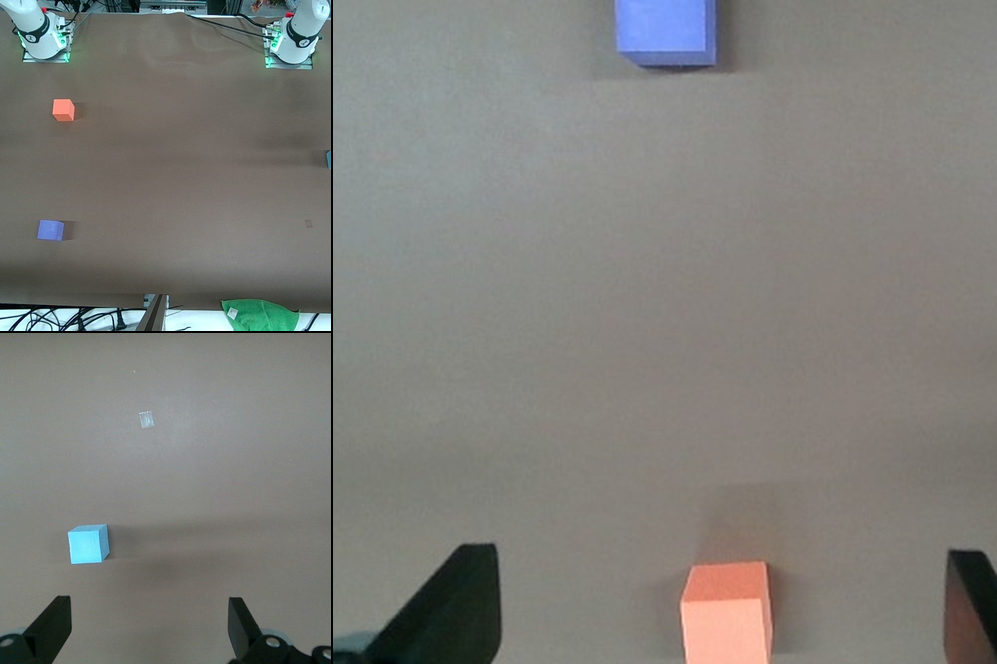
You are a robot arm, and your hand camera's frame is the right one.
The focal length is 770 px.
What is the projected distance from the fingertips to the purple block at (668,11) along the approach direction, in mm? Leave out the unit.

364

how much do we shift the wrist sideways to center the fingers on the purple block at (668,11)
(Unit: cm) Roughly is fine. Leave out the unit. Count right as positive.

-6

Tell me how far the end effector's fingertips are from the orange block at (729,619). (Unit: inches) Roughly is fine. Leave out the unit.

17

